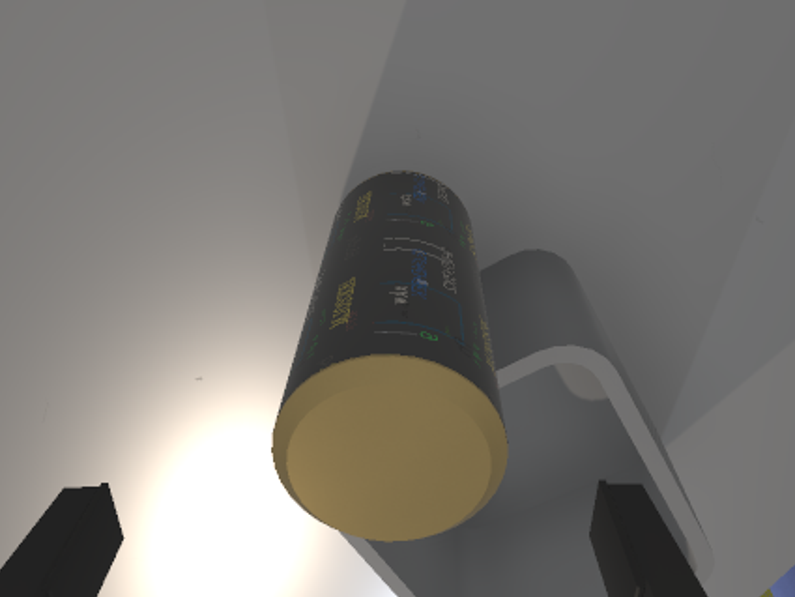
Up/down (gripper camera) from the gripper axis to the can:
up
the bin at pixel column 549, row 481 sideways correction (inches):
3.0 to the right
the can forward separation from the gripper tips along the gripper's axis (inches):
0.7
point column 42, row 433 L/R of the jaws:
left
wrist-cam TCP alignment to point column 472, row 4 (inches):
1.3 to the right / 3.1 up
